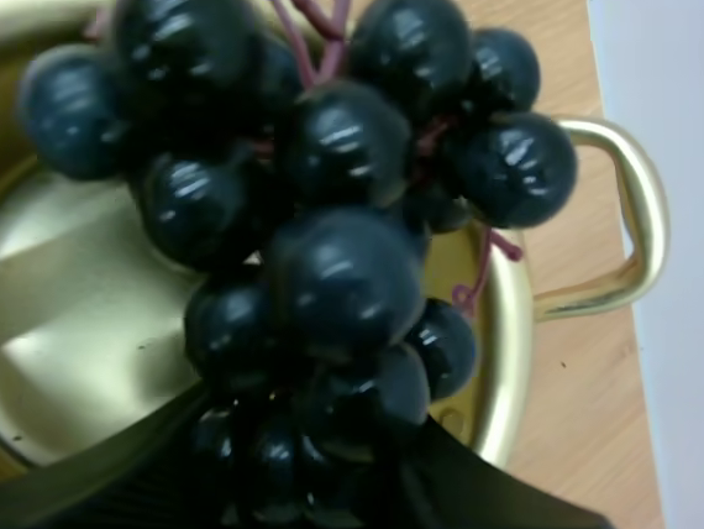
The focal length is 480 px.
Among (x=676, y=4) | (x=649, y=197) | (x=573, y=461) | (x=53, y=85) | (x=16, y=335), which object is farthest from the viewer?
(x=573, y=461)

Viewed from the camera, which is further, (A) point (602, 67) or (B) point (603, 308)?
(A) point (602, 67)

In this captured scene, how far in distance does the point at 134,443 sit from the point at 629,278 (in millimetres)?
114

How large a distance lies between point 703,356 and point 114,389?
0.882 ft

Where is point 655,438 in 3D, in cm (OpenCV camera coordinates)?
(18.2, 10.5, 28.4)

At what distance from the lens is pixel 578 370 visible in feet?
0.810

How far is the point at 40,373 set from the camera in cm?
14.5

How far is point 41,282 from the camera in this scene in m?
0.142

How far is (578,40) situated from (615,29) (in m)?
0.016

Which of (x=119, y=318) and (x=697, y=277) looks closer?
(x=119, y=318)

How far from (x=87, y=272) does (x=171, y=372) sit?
4.2 centimetres

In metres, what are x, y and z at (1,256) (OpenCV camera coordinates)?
(-0.100, -0.002, 0.137)

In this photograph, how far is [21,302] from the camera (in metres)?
0.141

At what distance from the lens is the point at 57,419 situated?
149 mm

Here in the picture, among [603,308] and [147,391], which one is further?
[147,391]

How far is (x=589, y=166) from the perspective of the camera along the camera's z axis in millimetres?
225

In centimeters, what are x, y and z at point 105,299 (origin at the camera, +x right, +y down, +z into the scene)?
(-7.7, 1.1, 14.9)

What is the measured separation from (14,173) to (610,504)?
1.094 ft

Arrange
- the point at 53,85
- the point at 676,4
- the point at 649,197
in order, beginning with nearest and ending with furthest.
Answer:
1. the point at 53,85
2. the point at 649,197
3. the point at 676,4

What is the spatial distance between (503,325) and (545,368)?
0.133 m

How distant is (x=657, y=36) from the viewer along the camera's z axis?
0.211m

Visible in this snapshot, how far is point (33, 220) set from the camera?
138 millimetres

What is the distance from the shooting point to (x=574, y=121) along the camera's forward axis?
0.106m
